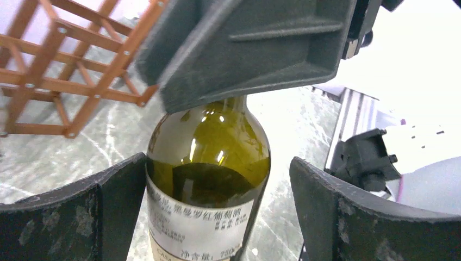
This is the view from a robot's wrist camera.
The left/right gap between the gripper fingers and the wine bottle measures 0.003 m to the left.
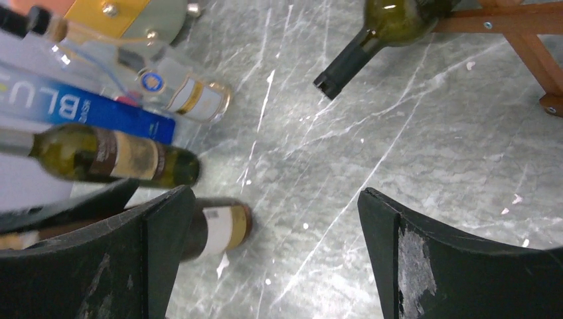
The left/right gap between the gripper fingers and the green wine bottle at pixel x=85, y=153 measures 0.232 m to the left.
